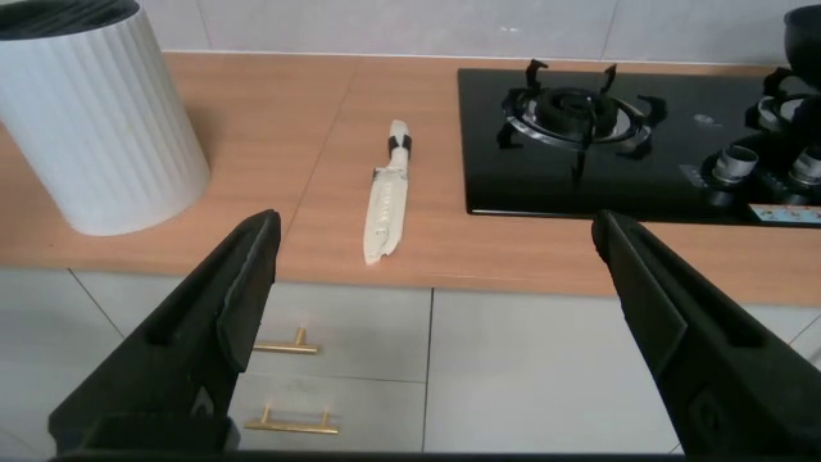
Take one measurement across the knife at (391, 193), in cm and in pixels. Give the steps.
Physical size: about 4.1 cm
Edge pixels: (371, 191), (407, 195)
Apparent size = sqrt((407 - 371)^2 + (195 - 191)^2) = 36 px
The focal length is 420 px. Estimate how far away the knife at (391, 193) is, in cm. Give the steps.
Distance = focal length * physical size / apparent size = 420 * 4.1 / 36 = 47.8 cm
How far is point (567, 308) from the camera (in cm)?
41.7
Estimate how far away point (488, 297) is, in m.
0.412
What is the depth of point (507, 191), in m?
0.492
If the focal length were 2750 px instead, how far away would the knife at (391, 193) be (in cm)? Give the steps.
Distance = focal length * physical size / apparent size = 2750 * 4.1 / 36 = 313.2 cm
